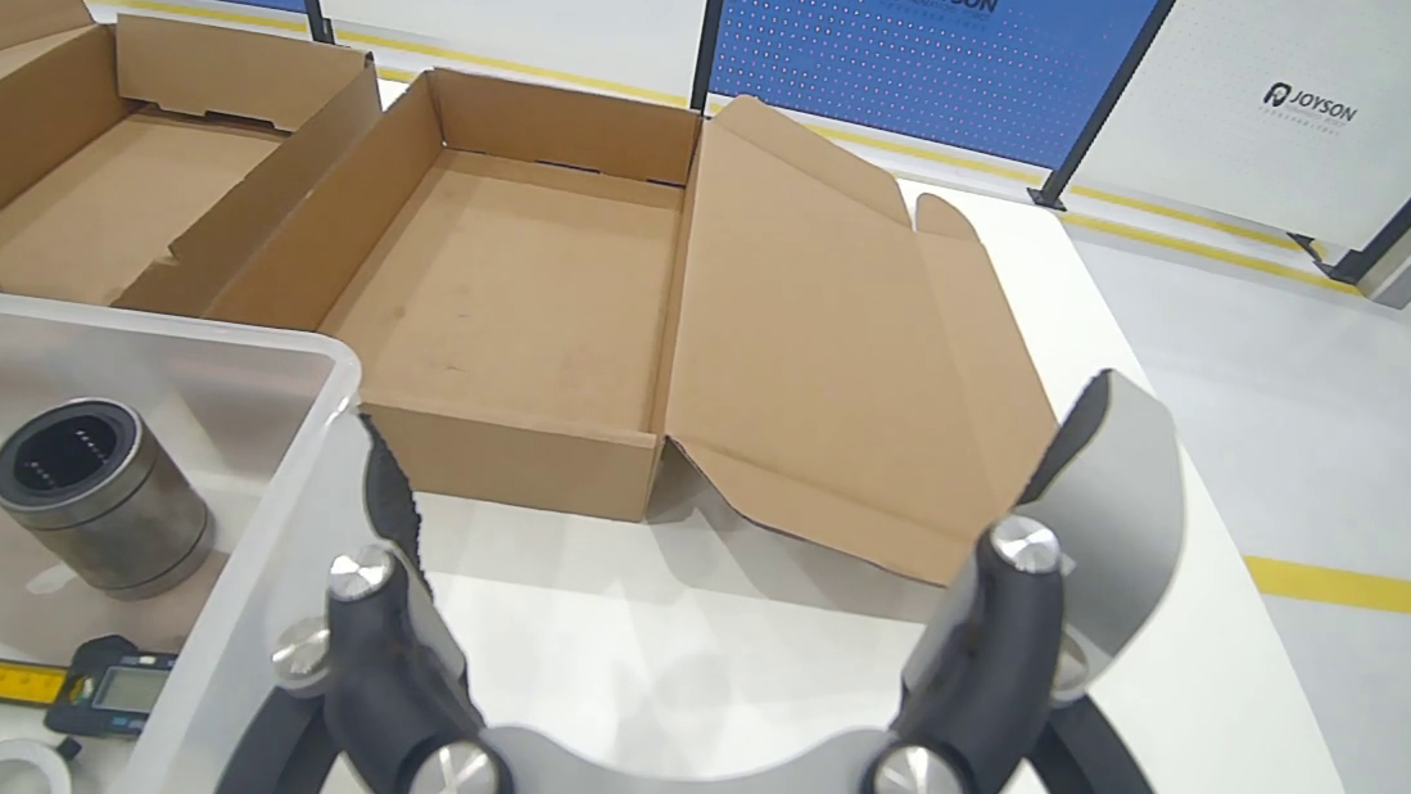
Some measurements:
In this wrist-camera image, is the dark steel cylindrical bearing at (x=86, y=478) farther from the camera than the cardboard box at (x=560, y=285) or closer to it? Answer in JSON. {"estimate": "closer"}
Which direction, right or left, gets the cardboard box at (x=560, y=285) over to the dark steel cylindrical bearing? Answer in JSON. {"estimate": "left"}
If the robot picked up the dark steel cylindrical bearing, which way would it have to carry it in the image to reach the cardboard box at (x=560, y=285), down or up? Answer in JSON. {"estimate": "up"}
